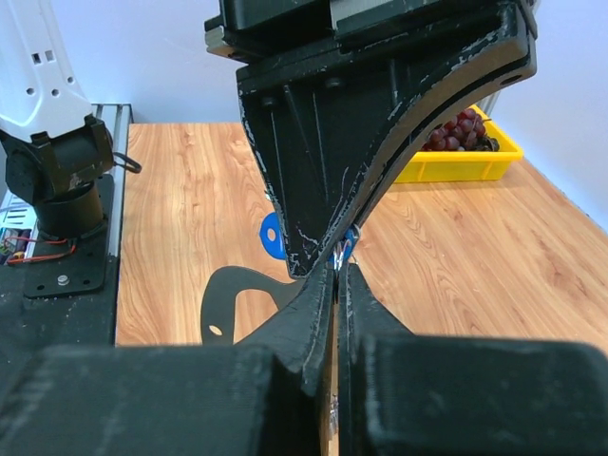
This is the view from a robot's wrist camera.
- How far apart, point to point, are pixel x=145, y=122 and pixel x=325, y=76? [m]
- 0.697 m
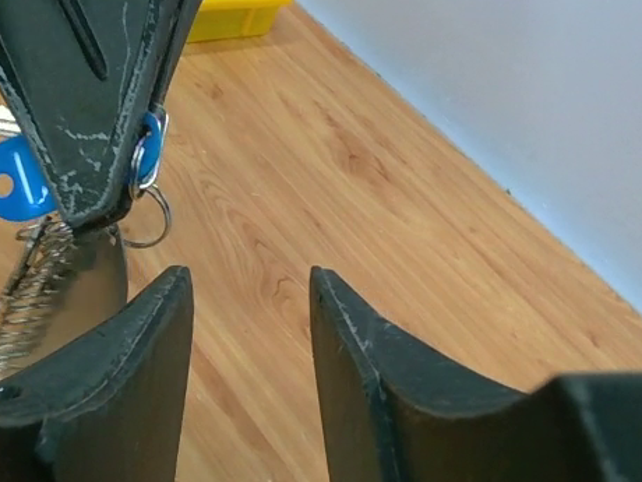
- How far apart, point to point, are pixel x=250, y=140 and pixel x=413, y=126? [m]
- 0.228 m
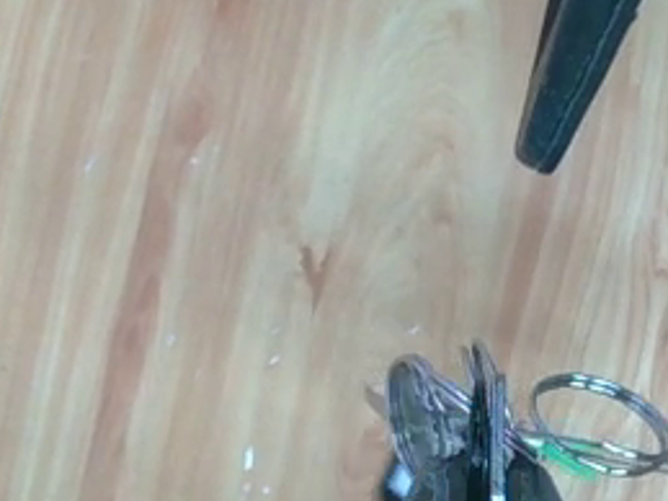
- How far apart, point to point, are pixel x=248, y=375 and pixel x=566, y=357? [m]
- 0.120 m
